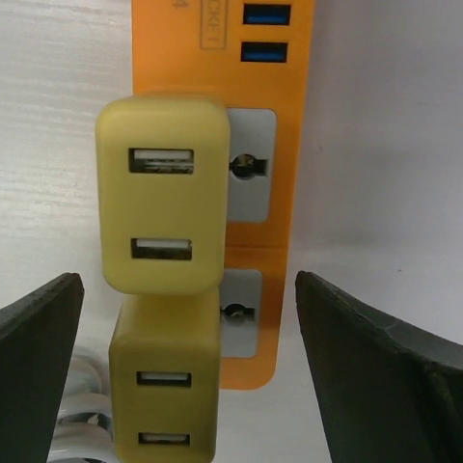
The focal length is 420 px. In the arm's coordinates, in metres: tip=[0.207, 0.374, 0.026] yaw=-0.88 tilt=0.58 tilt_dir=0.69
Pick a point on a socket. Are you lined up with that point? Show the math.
Socket: pixel (239, 289)
Spot straight below the gripper: (186, 279)
Offset right in the image: about 0.018 m
Offset up in the image: about 0.002 m
Image right, in the arm's axes = (cos(yaw), sin(yaw)) = (cos(-0.88), sin(-0.88)) = (0.637, -0.771)
Image up, in the arm's axes = (-sin(yaw), cos(yaw)) = (0.771, 0.637)
Move = offset right * image right + offset up * image up = 0.018 * (0.637, -0.771) + 0.002 * (0.771, 0.637) = (0.013, -0.013) m
Target = tip + move = (0.207, 0.374) + (0.013, -0.013) = (0.220, 0.361) m
Distance to move = sqrt(0.013^2 + (-0.013)^2) = 0.018 m
Lined up (within 0.02 m)? 0.018 < 0.02, so yes
